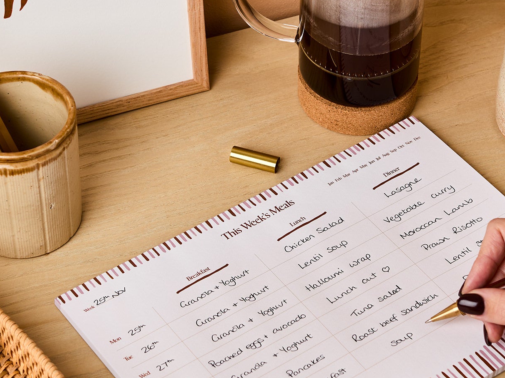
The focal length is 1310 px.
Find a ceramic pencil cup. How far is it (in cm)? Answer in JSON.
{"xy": [26, 175], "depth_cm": 75.6}
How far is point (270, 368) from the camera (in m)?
0.755
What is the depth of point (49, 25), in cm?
84.1
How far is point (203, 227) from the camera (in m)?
0.822
